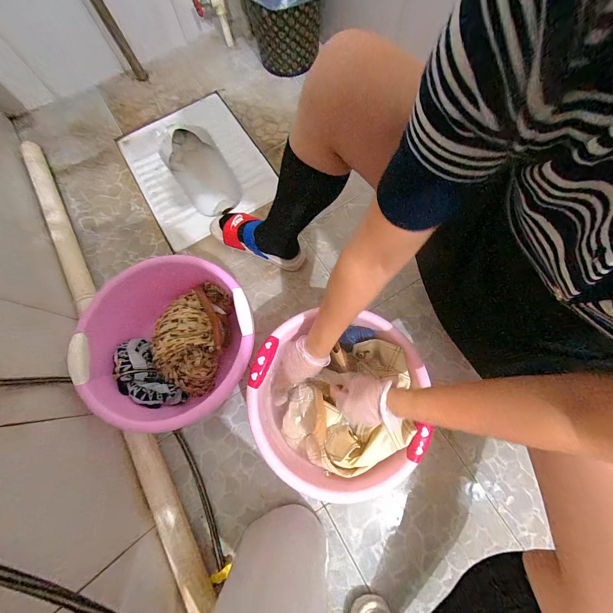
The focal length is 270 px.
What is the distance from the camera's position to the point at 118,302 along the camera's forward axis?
546 mm

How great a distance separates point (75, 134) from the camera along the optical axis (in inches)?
33.47

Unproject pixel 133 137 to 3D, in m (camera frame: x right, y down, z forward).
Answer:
(-0.554, -0.542, 0.855)

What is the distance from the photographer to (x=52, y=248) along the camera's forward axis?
690mm

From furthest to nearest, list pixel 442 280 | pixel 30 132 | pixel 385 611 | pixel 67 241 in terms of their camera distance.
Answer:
1. pixel 30 132
2. pixel 67 241
3. pixel 385 611
4. pixel 442 280

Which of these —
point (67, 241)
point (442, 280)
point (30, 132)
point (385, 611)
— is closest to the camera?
point (442, 280)

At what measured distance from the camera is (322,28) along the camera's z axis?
31.30 inches

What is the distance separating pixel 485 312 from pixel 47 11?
4.530ft

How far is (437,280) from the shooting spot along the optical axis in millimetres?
441

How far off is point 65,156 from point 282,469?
43.35 inches

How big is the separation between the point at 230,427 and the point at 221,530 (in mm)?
198

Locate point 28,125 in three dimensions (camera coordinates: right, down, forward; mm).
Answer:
(-848, -552, 812)

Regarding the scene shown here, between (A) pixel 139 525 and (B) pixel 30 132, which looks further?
(B) pixel 30 132

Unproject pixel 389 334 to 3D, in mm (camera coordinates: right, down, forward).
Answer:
(162, 54, 518)

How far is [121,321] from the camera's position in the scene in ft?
1.854

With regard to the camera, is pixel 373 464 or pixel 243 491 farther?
pixel 243 491

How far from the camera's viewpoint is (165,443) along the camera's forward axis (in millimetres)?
583

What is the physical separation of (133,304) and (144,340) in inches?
4.19

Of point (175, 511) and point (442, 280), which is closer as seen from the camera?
point (442, 280)

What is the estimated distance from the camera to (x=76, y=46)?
0.840m

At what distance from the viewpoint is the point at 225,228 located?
0.674m

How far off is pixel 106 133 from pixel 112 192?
231 mm

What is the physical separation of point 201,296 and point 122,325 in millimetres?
176
